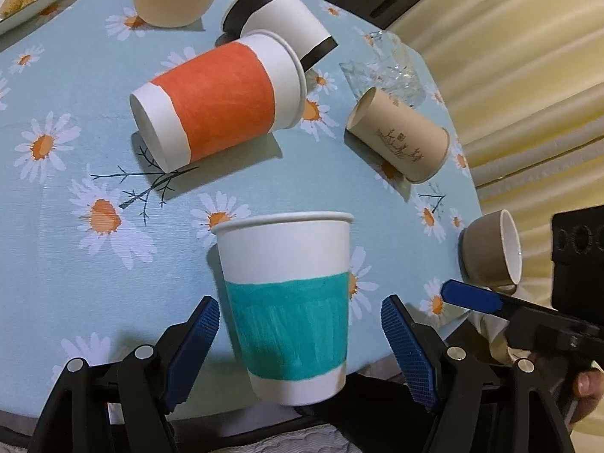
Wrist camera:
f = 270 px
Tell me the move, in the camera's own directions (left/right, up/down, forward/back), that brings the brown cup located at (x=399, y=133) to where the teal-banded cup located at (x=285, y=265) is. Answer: left by 92mm / down by 99mm / back by 105mm
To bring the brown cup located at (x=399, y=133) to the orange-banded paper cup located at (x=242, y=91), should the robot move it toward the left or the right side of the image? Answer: left
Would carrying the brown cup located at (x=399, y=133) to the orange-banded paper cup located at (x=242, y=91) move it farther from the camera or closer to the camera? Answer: closer
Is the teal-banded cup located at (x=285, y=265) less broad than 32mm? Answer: no
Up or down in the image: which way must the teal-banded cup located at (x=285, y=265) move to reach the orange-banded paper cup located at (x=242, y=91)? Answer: up
